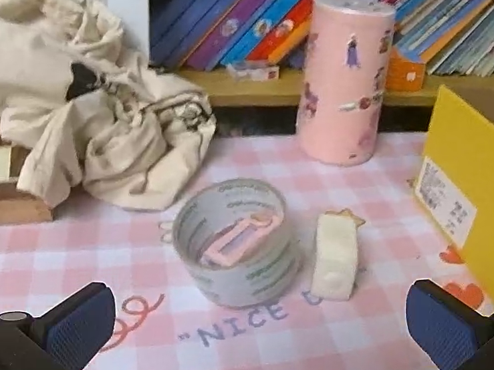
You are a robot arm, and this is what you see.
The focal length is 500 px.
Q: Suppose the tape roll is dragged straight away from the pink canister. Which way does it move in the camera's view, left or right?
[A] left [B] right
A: [A] left
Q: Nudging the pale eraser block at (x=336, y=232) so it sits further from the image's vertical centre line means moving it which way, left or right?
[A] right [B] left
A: [A] right
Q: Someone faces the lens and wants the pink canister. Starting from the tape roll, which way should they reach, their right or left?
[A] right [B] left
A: [B] left
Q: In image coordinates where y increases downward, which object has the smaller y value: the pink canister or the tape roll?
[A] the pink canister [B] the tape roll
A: [A] the pink canister
